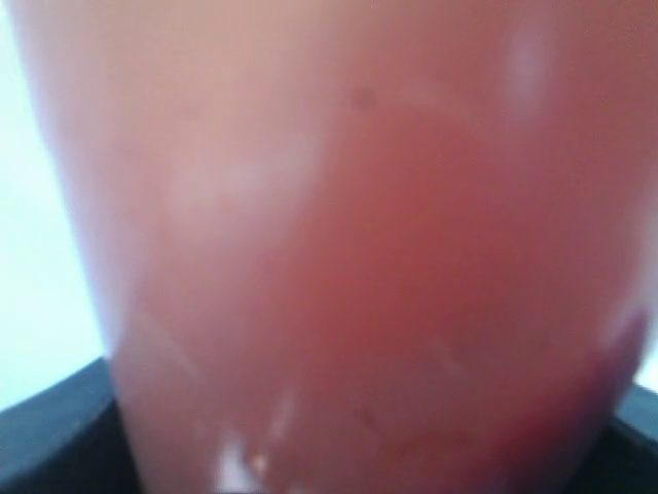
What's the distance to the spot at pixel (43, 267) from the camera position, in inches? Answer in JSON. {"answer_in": 17.5}
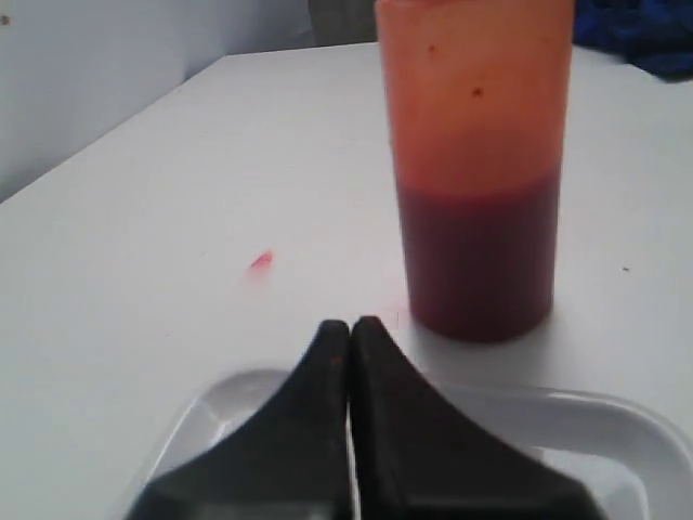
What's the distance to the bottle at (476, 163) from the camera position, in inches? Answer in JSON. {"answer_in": 7.6}
